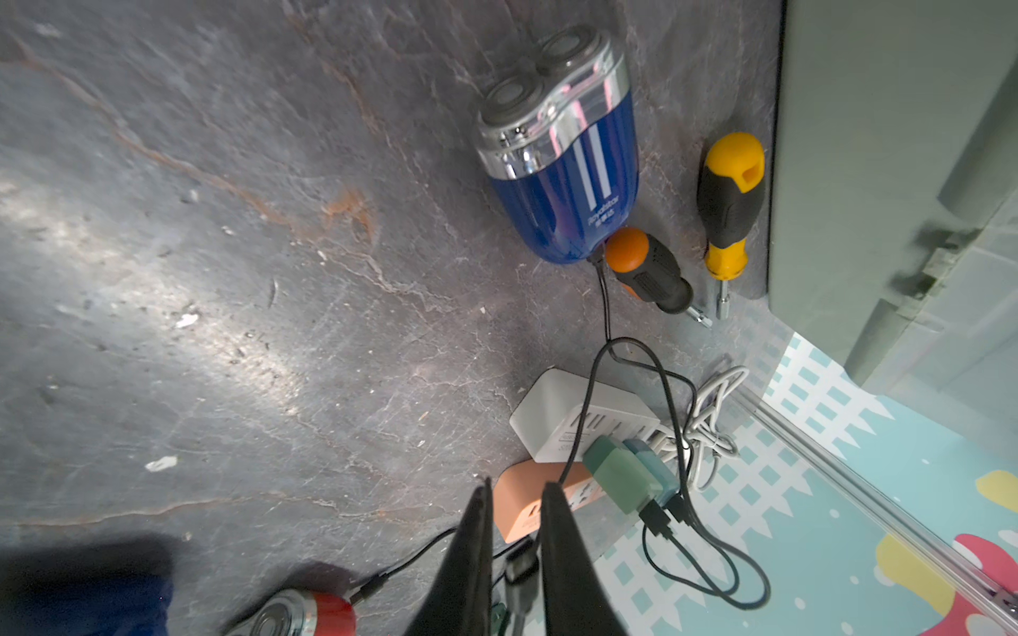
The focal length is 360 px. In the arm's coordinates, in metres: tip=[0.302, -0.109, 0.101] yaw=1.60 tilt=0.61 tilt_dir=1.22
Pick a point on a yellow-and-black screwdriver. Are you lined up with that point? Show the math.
Yellow-and-black screwdriver: pixel (729, 191)
Spot straight below the gripper: (402, 321)
Error right in the image ≈ 0.174 m
Error up in the image ≈ 0.026 m
Image right, in the arm's axes = (cos(yaw), sin(yaw)) = (cos(1.60), sin(1.60)) = (-0.029, 1.000)
Image up, in the arm's axes = (-sin(yaw), cos(yaw)) = (-1.000, -0.029)
Move = error right × image right + error up × image up = 0.174 × (-0.029, 1.000) + 0.026 × (-1.000, -0.029) = (-0.031, 0.173) m
Goal = tip + move = (0.302, -0.109) + (-0.031, 0.173) = (0.271, 0.064) m
Distance to move = √((-0.031)² + 0.173²) = 0.176 m
Lined up (within 0.02 m)? 0.176 ≥ 0.02, so no
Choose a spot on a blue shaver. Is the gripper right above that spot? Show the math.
Blue shaver: pixel (556, 131)
Spot straight below the gripper: (402, 321)
Error right in the image ≈ 0.048 m
Error up in the image ≈ 0.072 m
Image right, in the arm's axes = (cos(yaw), sin(yaw)) = (cos(1.60), sin(1.60)) = (-0.029, 1.000)
Image up, in the arm's axes = (-sin(yaw), cos(yaw)) = (-1.000, -0.029)
Move = error right × image right + error up × image up = 0.048 × (-0.029, 1.000) + 0.072 × (-1.000, -0.029) = (-0.073, 0.046) m
Goal = tip + move = (0.302, -0.109) + (-0.073, 0.046) = (0.229, -0.063) m
Distance to move = √((-0.073)² + 0.046²) = 0.086 m
Lined up (within 0.02 m)? 0.086 ≥ 0.02, so no
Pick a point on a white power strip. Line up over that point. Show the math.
White power strip: pixel (546, 416)
Spot straight below the gripper: (402, 321)
Error right in the image ≈ 0.065 m
Error up in the image ≈ -0.089 m
Image right, in the arm's axes = (cos(yaw), sin(yaw)) = (cos(1.60), sin(1.60)) = (-0.029, 1.000)
Image up, in the arm's axes = (-sin(yaw), cos(yaw)) = (-1.000, -0.029)
Move = error right × image right + error up × image up = 0.065 × (-0.029, 1.000) + (-0.089) × (-1.000, -0.029) = (0.087, 0.068) m
Goal = tip + move = (0.302, -0.109) + (0.087, 0.068) = (0.389, -0.041) m
Distance to move = √(0.087² + 0.068²) = 0.110 m
Lined up before moving (within 0.02 m)? 0.110 ≥ 0.02, so no
